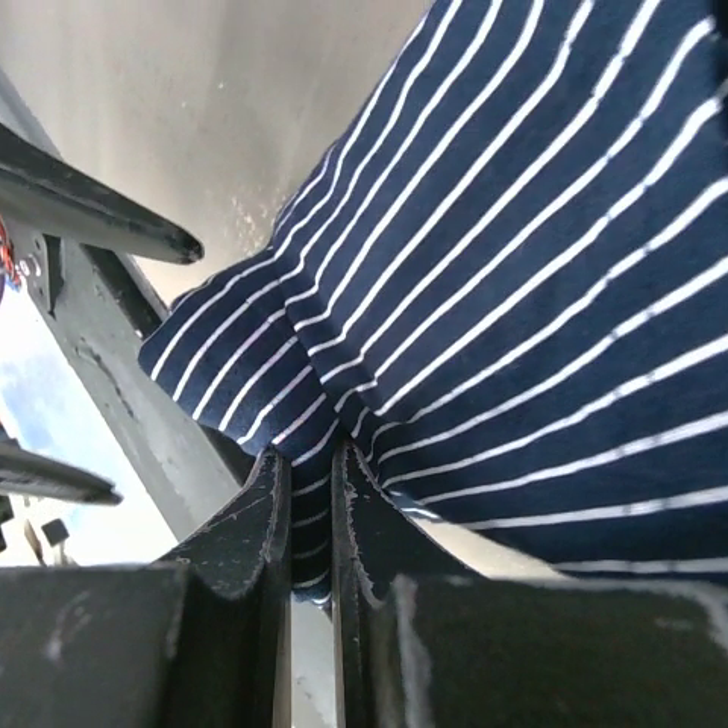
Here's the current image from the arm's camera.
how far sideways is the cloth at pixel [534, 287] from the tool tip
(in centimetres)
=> 3.8 cm right
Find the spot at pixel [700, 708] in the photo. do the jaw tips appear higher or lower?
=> higher
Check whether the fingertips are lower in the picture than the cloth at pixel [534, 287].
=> yes
